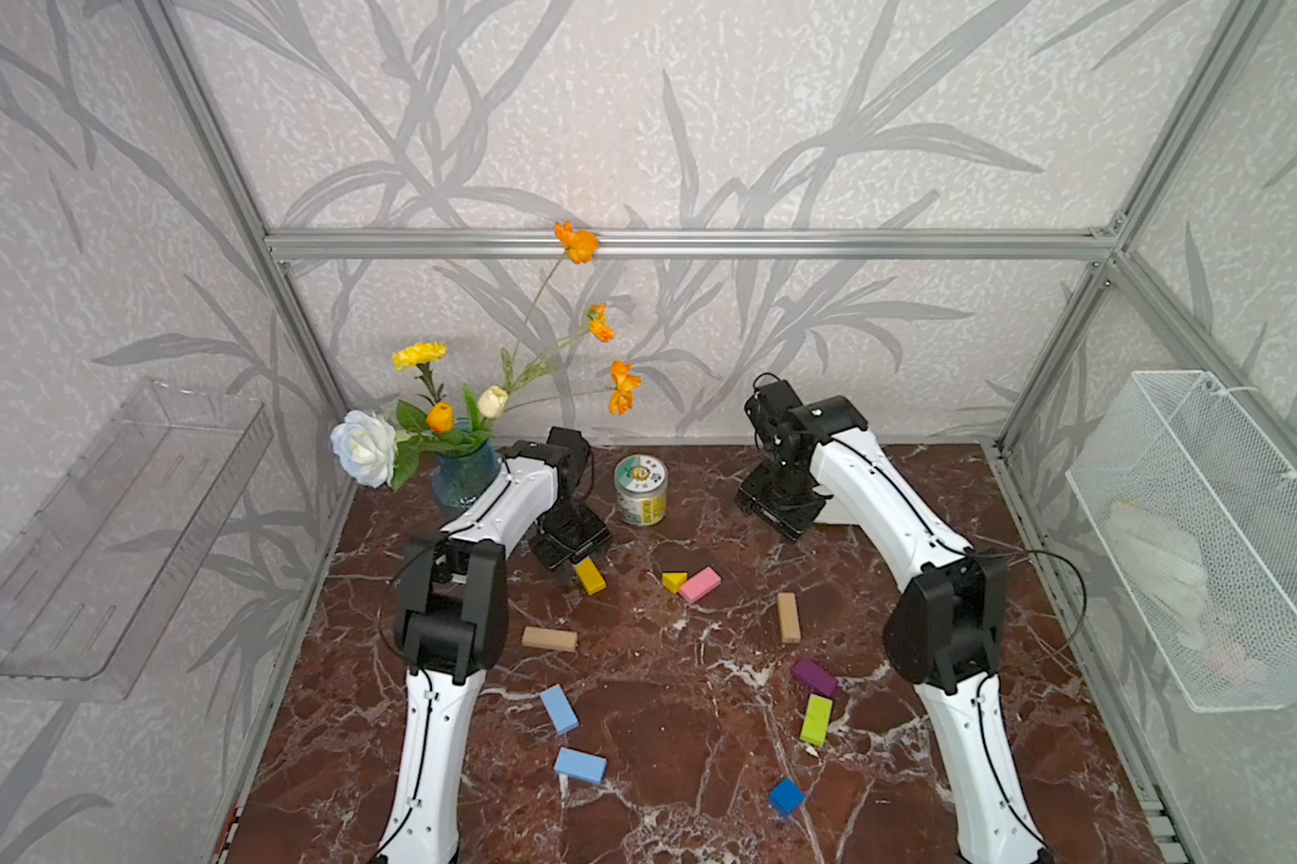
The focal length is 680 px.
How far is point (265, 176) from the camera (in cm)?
90.1
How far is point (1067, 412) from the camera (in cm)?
112.2
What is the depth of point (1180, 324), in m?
0.85
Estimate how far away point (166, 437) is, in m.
0.80
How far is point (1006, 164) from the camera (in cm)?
90.4
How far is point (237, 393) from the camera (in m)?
0.94
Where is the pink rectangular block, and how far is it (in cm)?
(700, 585), 103.6 cm
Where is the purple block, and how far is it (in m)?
(818, 676), 0.948 m
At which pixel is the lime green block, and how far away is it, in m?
(815, 727), 0.895 m
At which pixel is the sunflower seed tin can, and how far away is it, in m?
(643, 479), 1.070 m
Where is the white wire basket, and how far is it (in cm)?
(1270, 604), 61.1 cm
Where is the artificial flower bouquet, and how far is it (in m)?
(370, 448), 0.760 m
